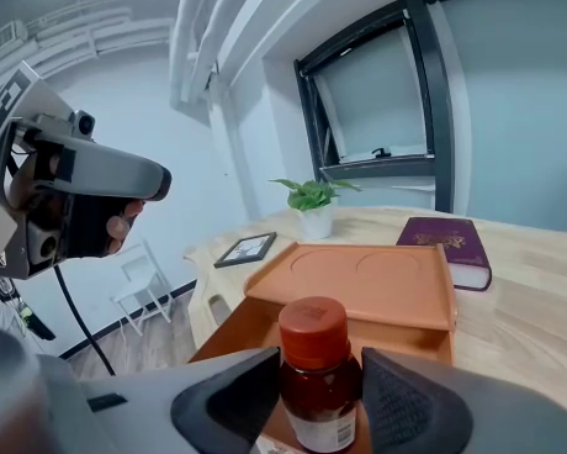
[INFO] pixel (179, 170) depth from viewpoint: 1919 mm
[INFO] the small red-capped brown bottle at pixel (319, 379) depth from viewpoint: 70 mm
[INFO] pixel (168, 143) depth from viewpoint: 1845 mm
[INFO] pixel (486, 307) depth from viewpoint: 145 mm
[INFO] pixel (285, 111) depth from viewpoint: 1294 mm
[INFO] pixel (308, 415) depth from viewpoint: 66 mm
